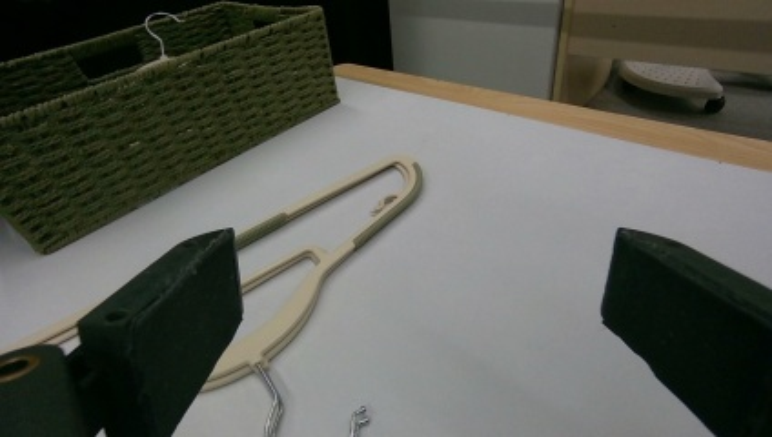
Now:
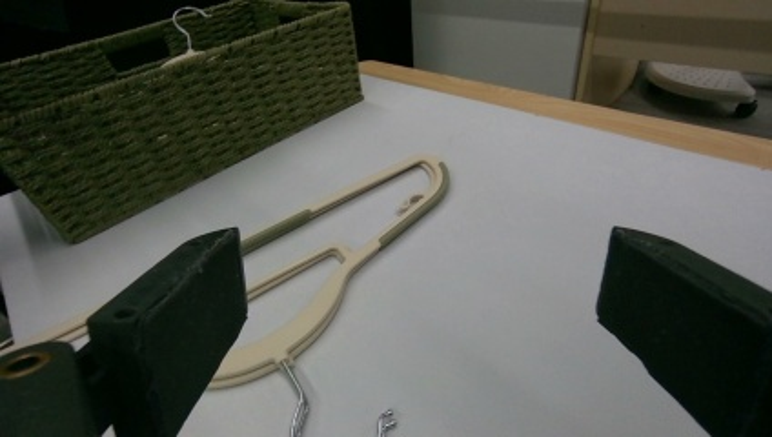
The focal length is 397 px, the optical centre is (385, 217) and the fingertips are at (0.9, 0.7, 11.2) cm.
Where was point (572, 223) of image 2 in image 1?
[547, 220]
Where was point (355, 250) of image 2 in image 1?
[330, 251]
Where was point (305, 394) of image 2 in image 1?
[280, 396]
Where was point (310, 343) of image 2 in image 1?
[285, 345]
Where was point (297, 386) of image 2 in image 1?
[272, 388]
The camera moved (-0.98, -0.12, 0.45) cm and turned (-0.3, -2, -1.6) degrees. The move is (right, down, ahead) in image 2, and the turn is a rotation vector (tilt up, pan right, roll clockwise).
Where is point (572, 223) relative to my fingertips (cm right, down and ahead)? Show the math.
Same point in image 1: (547, 220)
Lens distortion: small
Without the rotation = (547, 220) rotated by (0.3, 2, 1.6) degrees = (563, 223)
Shift in x = 563 - 572 = -9 px, too small to triangulate
Estimated depth ~ 30.2 cm
Right of the camera = (x - centre x) * depth / focal length = (572 - 385) * 30.2 / 397 = 14.2 cm
Down from the camera = (y - centre y) * depth / focal length = (223 - 217) * 30.2 / 397 = 0.5 cm
Offset = (right, down, depth) - fingertips = (14.2, 0.5, 30.2) - (0.9, 0.7, 11.2) = (13.3, -0.2, 19.0) cm
If I closed now, would that point be between the fingertips? no
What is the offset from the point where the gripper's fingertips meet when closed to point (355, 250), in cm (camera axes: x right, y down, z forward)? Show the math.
Same point in image 1: (330, 251)
Lens distortion: small, but the parallax is too slight for a reliable depth
Estimated depth ~ 31.0 cm
Right of the camera = (x - centre x) * depth / focal length = (355 - 385) * 31.0 / 397 = -2.3 cm
Down from the camera = (y - centre y) * depth / focal length = (250 - 217) * 31.0 / 397 = 2.6 cm
Offset = (right, down, depth) - fingertips = (-2.3, 2.6, 31.0) - (0.9, 0.7, 11.2) = (-3.2, 1.9, 19.8) cm
If I closed now, would that point be between the fingertips? no
